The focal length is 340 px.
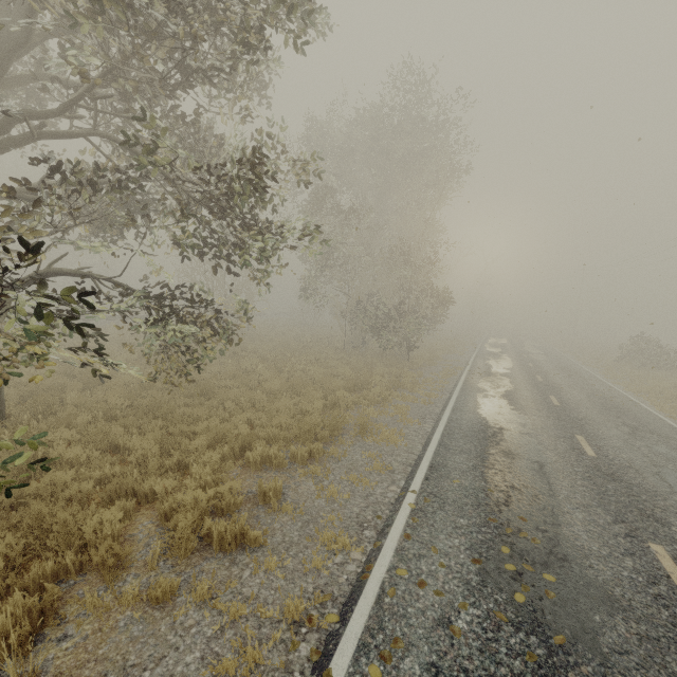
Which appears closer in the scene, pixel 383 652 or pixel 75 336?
pixel 383 652

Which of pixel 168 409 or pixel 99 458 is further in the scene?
pixel 168 409

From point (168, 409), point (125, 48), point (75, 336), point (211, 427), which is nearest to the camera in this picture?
point (125, 48)

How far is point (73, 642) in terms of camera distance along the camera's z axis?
3422mm

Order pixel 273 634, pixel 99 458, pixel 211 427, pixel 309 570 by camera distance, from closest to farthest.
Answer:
1. pixel 273 634
2. pixel 309 570
3. pixel 99 458
4. pixel 211 427

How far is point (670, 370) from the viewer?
2380 centimetres

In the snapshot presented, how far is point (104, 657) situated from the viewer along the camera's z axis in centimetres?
331

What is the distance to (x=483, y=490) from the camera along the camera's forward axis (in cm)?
648

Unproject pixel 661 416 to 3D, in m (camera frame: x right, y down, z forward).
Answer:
(12.33, 2.97, 12.91)

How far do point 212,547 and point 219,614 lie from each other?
1093 millimetres

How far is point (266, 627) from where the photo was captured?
12.2ft

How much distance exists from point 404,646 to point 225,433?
5.55m

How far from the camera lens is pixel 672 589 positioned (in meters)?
4.32

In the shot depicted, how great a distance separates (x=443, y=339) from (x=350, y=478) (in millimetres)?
28465

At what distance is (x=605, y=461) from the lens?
8.05m

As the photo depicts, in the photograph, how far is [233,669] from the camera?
323 cm

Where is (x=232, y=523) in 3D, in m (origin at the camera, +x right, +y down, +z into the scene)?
(-1.55, 2.69, 4.93)

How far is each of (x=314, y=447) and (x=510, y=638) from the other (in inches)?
189

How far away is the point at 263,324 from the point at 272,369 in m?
22.6

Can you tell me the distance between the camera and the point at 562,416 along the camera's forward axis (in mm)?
11453

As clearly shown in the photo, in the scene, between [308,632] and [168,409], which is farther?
[168,409]

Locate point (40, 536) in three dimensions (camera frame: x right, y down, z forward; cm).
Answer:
(-380, 253, 432)
